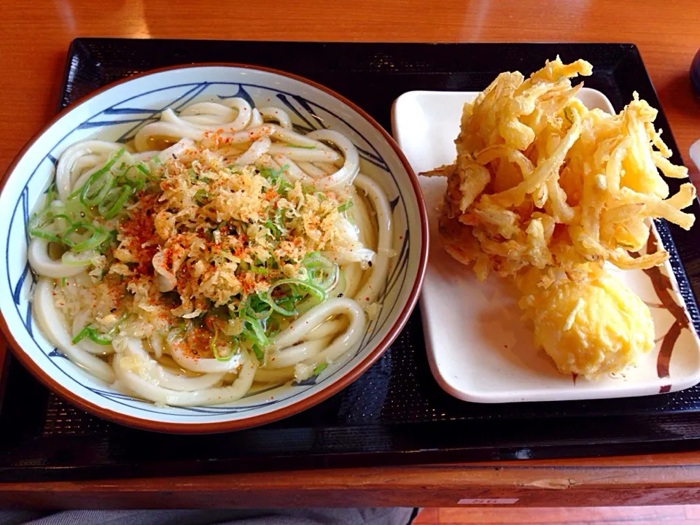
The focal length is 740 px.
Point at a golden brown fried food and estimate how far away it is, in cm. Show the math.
Position in the image: (558, 178)
Edges: (433, 171), (689, 202)
Apparent span = √((689 − 433)² + (202 − 171)²) = 258 px
Actual span ≈ 12.0 cm
Distance from the camera = focal length × actual span ÷ apparent span = 740 × 12.0 ÷ 258 = 34.4 cm
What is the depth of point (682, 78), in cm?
48.7
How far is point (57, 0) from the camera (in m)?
0.462
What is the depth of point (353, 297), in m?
0.362
